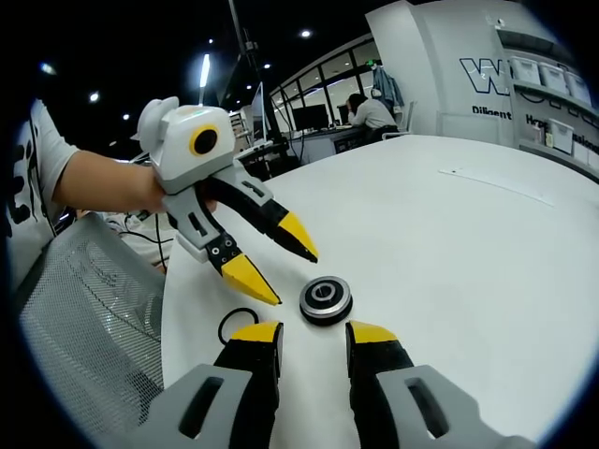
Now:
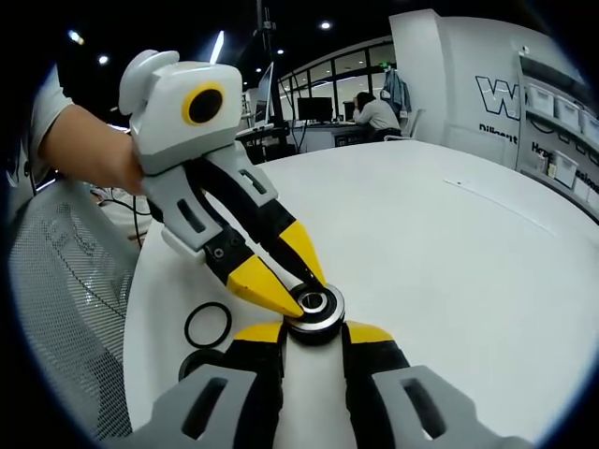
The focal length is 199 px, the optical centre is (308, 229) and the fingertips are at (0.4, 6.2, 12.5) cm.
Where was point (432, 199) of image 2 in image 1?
[428, 192]
